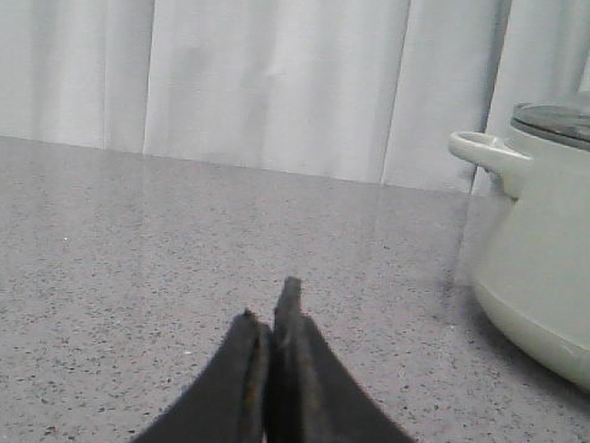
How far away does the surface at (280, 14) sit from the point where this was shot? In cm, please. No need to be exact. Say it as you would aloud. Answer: Seventy-three centimetres.
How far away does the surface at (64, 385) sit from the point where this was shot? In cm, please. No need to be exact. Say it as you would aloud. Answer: Twenty-nine centimetres.
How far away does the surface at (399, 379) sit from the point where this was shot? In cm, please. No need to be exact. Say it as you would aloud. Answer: Thirty-three centimetres.
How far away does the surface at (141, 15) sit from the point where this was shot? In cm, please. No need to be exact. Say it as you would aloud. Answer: Seventy-three centimetres.
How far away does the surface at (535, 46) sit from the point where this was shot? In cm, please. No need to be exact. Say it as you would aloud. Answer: Seventy-two centimetres.
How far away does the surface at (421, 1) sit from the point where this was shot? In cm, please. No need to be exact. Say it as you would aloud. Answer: Seventy-one centimetres.
